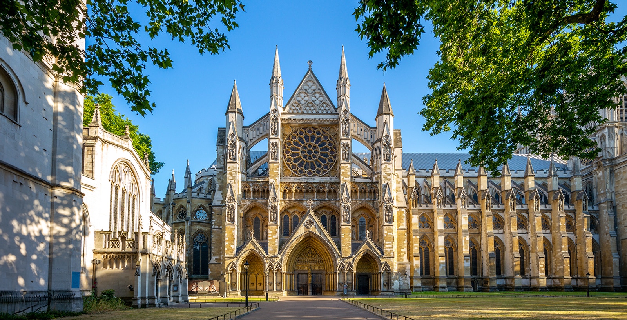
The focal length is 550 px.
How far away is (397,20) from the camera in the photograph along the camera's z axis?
1423 cm

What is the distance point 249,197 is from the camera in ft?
165

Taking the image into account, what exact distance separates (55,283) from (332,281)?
30.1 m

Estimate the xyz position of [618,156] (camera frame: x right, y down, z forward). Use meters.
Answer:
(35.66, -0.44, 64.12)

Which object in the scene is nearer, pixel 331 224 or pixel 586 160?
pixel 331 224

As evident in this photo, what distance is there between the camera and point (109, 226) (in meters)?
31.0

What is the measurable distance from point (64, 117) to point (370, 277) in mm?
34061

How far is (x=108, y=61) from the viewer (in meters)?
13.5

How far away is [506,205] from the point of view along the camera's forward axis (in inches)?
2469

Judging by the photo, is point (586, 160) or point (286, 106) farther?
point (586, 160)

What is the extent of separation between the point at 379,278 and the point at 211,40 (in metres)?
37.1

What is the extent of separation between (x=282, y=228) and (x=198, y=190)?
1430 cm

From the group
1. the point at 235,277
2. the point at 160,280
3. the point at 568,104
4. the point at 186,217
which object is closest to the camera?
the point at 568,104

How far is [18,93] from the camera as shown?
64.8 ft

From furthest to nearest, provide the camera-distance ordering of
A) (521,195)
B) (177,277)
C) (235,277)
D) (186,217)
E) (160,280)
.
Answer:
(521,195) → (186,217) → (235,277) → (177,277) → (160,280)

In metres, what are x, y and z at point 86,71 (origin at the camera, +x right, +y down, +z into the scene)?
(-5.50, -2.15, 13.30)

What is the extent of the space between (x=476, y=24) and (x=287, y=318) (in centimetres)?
1389

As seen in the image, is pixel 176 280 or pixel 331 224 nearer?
pixel 176 280

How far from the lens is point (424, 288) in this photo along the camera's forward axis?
2384 inches

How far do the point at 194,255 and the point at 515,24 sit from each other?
43.0m

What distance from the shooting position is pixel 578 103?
758 inches

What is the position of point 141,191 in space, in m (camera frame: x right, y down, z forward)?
(-11.40, 2.07, 36.34)

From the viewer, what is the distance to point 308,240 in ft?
163
